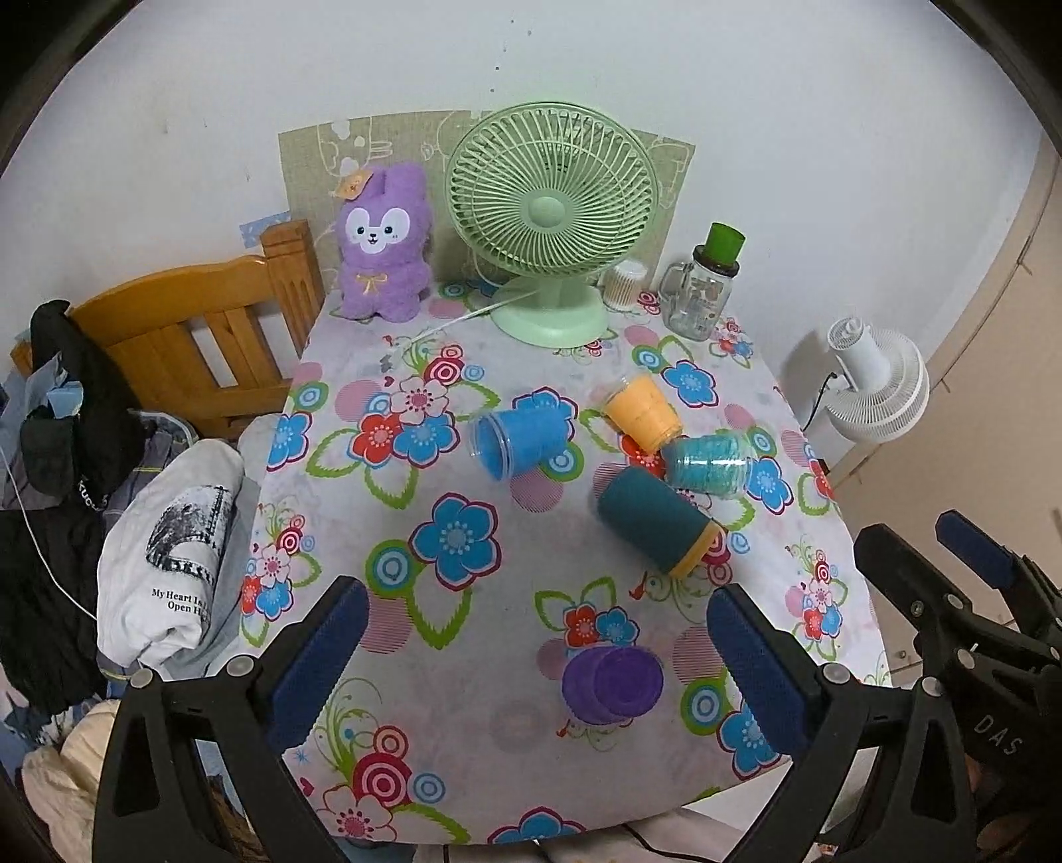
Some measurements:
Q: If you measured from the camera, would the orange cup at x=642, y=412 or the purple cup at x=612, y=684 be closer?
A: purple cup
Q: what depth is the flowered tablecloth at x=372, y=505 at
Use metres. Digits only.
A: 0.380
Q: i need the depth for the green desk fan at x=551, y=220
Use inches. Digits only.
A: 13.5
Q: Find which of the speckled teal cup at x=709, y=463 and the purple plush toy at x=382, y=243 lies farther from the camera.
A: purple plush toy
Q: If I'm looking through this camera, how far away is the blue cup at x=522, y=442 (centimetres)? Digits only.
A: 36.8
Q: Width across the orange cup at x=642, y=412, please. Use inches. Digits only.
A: 2.4
